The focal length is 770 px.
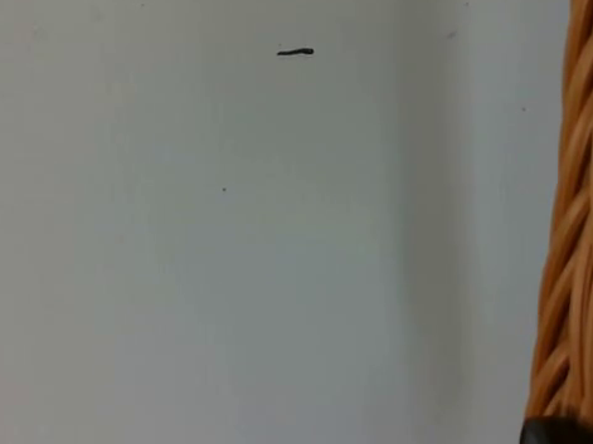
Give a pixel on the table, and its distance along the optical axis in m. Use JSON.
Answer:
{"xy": [209, 258], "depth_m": 0.286}

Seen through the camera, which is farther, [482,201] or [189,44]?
[482,201]

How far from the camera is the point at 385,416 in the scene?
324 millimetres

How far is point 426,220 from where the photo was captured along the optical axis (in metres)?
0.32

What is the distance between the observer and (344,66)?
11.67 inches

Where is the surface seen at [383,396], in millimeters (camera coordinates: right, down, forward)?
(37, 74, 322)

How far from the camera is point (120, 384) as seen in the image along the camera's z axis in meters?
0.28

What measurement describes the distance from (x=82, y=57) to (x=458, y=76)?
0.15 m

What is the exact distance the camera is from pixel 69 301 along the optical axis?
26.9 cm

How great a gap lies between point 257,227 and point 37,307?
8.3cm

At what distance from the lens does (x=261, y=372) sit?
30.0cm

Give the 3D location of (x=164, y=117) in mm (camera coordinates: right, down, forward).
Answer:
(-46, -37, 274)

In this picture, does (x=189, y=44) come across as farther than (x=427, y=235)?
No

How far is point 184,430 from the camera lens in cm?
29.1

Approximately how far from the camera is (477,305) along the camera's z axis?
33.4cm

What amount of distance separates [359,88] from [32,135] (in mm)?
121

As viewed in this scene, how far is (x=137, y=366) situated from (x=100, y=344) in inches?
0.65
